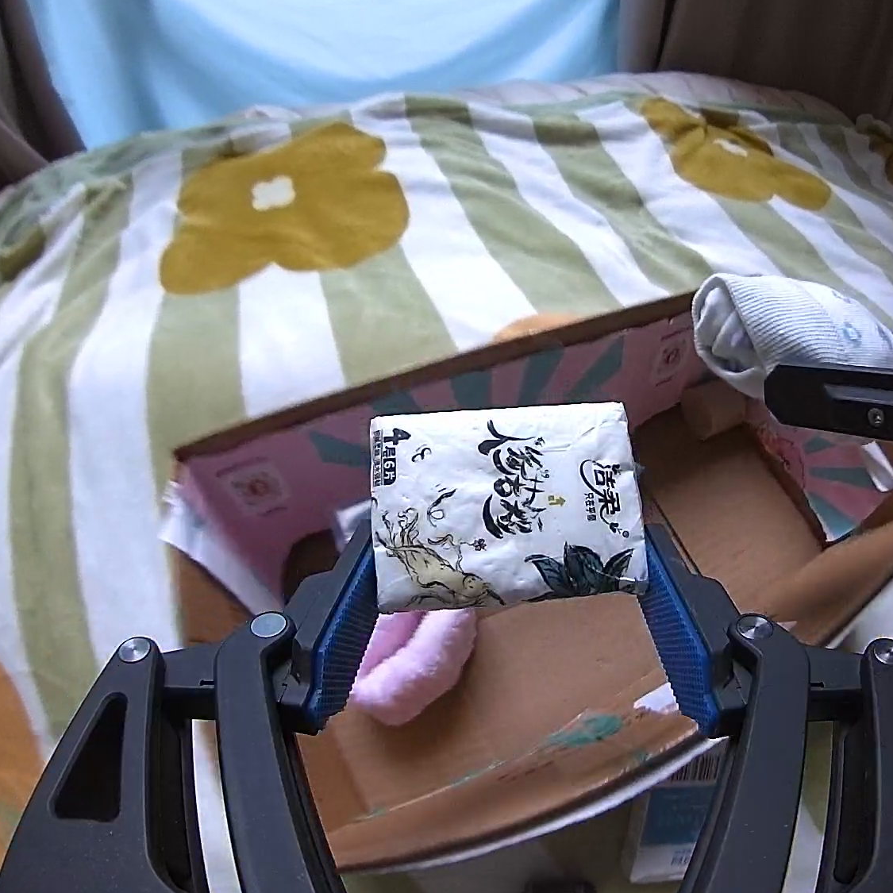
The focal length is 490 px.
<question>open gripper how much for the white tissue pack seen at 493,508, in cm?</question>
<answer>It's about 6.0 centimetres across.</answer>
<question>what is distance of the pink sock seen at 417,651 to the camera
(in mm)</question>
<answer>177 millimetres.</answer>
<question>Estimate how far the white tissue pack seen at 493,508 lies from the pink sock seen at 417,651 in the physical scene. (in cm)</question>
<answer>approx 11.1 centimetres</answer>
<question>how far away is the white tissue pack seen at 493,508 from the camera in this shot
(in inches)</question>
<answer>Roughly 4.1 inches.</answer>
